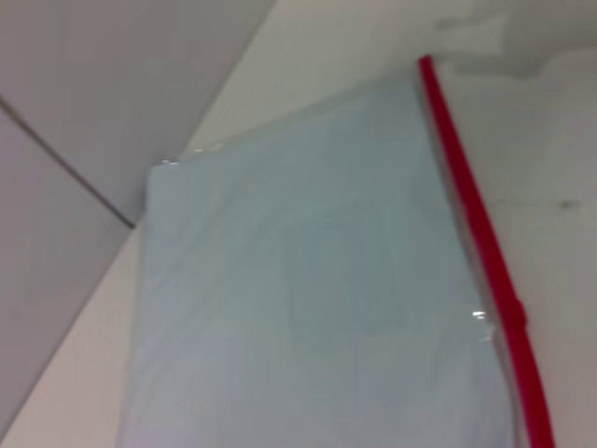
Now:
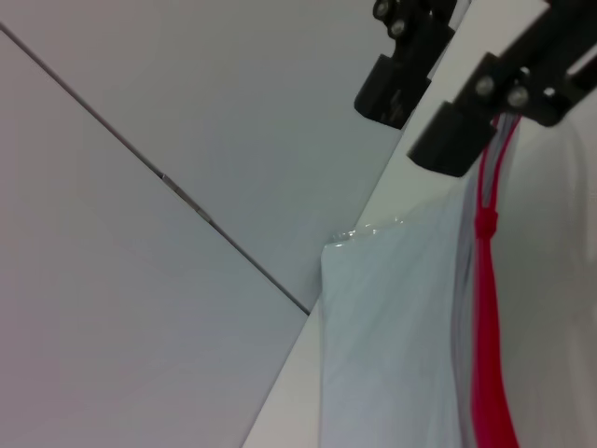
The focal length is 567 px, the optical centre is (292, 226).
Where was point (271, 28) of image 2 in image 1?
out of view
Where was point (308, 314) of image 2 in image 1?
[131, 227]
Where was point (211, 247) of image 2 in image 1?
[19, 154]
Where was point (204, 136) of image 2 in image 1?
[13, 30]
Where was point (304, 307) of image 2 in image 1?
[127, 220]
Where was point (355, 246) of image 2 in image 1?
[184, 164]
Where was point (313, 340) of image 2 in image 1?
[135, 255]
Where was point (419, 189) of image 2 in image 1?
[250, 112]
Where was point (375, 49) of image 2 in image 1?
out of view
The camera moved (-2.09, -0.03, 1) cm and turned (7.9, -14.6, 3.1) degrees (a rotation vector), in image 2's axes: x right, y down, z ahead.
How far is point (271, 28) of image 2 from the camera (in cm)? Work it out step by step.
Same point in image 1: out of view, so can't triangulate
Estimated depth ≈ 42.9 cm
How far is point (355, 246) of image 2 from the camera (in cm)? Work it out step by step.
Same point in image 1: (184, 164)
Lens distortion: small
Corrected for the turn = (184, 164) rotated by (-7.9, 14.6, -3.1) degrees = (329, 245)
Disparity in x = 329 − 355 = -26 px
Pixels from centre = 329 − 292 = 37 px
Depth = (focal length × move right − pixels from centre × move ahead) / disparity = (567 × (-2.09) − 37 × 1) / (-26) = (-1185.03 − 37) / (-26) = -1222.03 / (-26) = 47.0 cm
